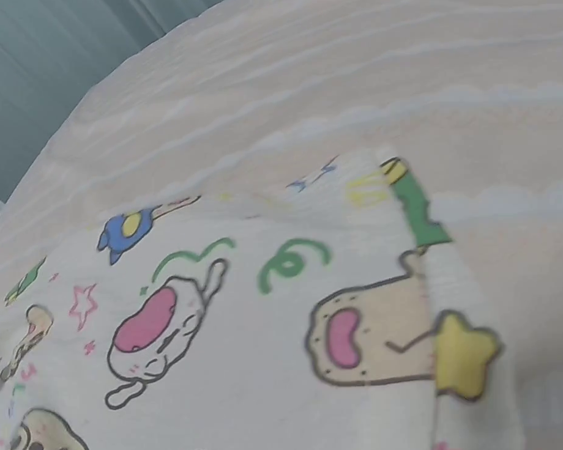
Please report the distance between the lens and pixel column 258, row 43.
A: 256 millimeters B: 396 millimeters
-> B: 396 millimeters
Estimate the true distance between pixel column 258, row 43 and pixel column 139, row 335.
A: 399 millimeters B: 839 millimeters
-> A: 399 millimeters
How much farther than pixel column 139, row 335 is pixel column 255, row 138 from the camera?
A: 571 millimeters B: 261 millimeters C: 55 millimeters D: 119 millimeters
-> D: 119 millimeters
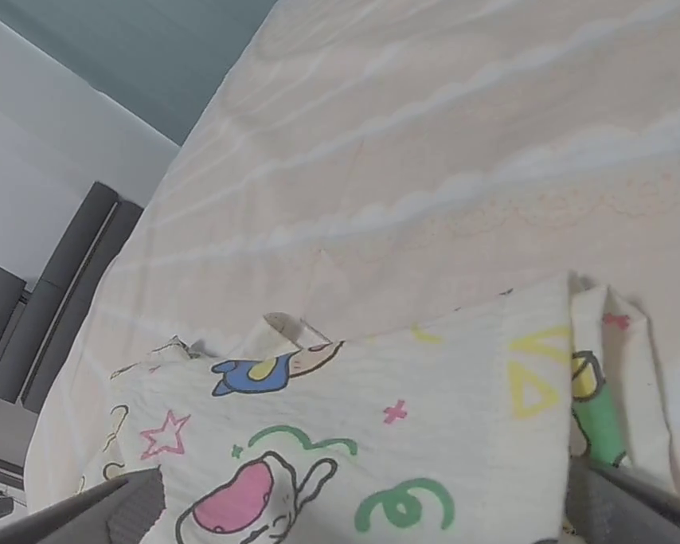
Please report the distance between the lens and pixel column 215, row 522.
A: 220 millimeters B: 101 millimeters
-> B: 101 millimeters
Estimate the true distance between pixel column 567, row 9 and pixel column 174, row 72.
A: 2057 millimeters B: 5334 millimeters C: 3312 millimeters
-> A: 2057 millimeters
